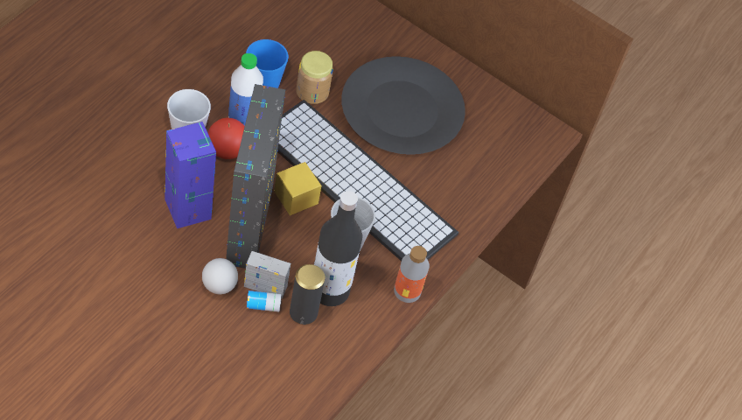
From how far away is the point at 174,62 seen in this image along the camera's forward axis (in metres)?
2.952

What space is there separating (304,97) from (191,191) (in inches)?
15.69

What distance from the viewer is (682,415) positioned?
3.376m

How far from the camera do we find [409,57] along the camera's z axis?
3.046 meters

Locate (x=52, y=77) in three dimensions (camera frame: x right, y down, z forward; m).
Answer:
(-0.647, -0.269, 2.888)

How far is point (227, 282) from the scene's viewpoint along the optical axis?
260.8cm

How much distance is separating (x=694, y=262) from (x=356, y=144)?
117.3 cm

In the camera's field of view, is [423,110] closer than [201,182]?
No

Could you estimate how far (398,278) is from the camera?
2.661m

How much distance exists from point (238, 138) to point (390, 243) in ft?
1.186

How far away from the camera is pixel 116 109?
286.3cm

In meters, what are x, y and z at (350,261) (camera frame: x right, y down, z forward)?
(-0.037, 0.092, 2.551)

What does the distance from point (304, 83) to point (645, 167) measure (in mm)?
1258

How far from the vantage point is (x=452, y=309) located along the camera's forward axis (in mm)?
3459

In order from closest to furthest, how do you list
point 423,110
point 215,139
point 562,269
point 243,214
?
point 243,214, point 215,139, point 423,110, point 562,269

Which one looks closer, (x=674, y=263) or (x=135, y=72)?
(x=135, y=72)

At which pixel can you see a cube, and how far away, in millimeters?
(297, 188), 2733 millimeters

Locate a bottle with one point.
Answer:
[243, 87]

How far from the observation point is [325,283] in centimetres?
260.8
